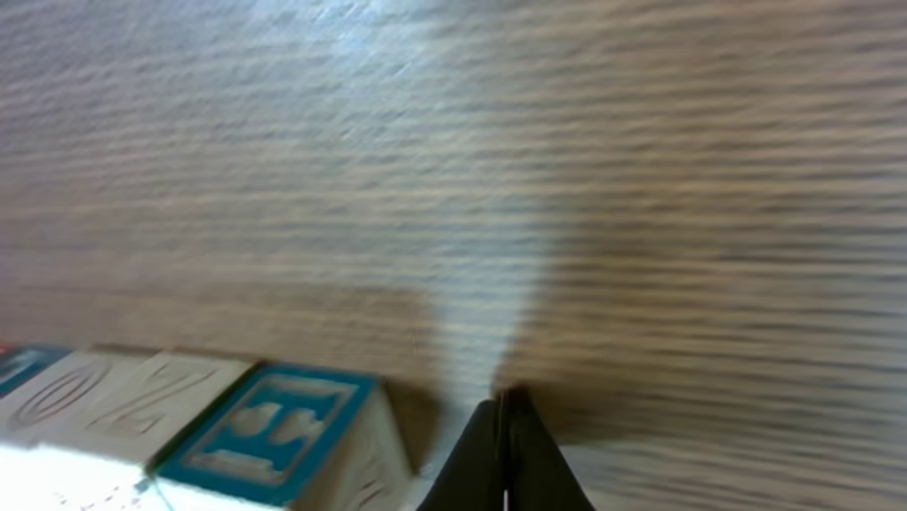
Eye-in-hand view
Measured at the fingertips, my distance to the cube located at <291, 458> is 37 mm.
